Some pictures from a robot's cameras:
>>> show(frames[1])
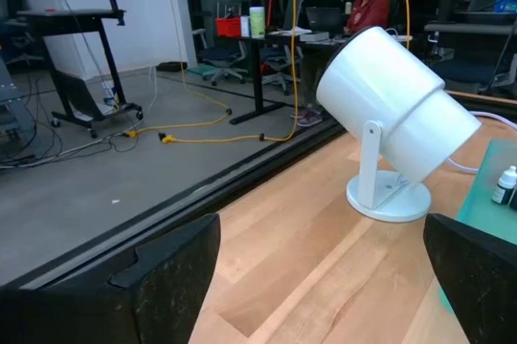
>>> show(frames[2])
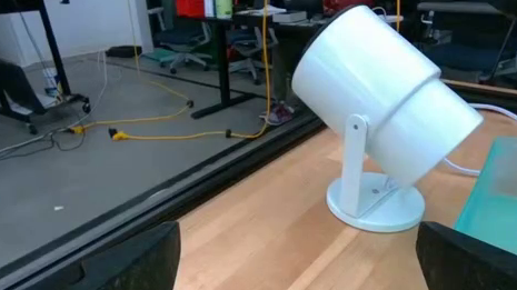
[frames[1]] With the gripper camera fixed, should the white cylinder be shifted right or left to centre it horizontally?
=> left
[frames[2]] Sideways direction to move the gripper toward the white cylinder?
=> right
